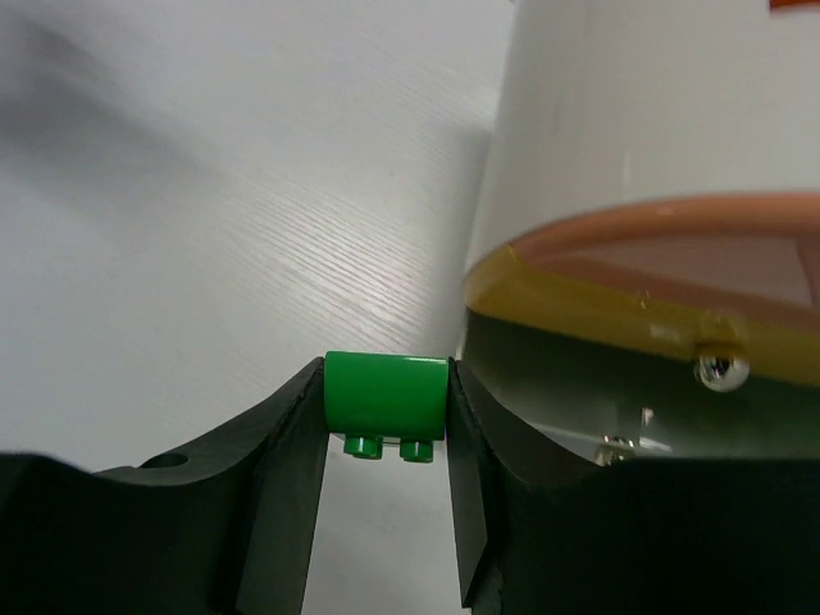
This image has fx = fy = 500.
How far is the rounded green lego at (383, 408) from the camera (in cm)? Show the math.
Physical size ≈ 2.2 cm
Edges: (381, 438), (387, 355)
Size in the image = √((387 - 381)² + (438 - 355)²) = 83 px
Depth = focal length × physical size / size in the image = 500 × 2.2 / 83 = 13.3 cm
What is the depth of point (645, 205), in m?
0.13
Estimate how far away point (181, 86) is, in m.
0.36
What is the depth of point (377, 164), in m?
0.36
